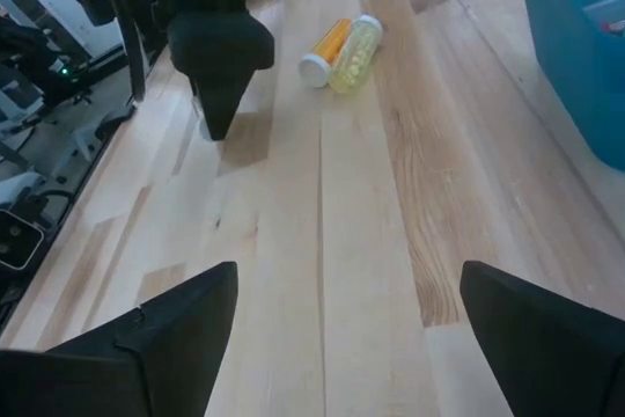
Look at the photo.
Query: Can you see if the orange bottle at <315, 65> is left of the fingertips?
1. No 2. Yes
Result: 2. Yes
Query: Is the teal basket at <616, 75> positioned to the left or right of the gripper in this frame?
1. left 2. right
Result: 2. right
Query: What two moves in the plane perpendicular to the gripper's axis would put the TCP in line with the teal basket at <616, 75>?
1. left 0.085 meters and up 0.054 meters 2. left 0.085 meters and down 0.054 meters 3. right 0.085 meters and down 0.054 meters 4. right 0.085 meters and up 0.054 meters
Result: 4. right 0.085 meters and up 0.054 meters
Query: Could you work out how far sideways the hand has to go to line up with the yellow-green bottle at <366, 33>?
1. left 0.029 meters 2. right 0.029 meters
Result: 2. right 0.029 meters
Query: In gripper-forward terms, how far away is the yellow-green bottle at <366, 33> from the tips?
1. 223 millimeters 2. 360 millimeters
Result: 1. 223 millimeters
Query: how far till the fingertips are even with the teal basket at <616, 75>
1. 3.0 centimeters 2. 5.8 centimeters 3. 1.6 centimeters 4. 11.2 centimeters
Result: 1. 3.0 centimeters
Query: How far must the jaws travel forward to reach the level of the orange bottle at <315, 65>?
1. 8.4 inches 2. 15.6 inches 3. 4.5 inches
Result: 1. 8.4 inches
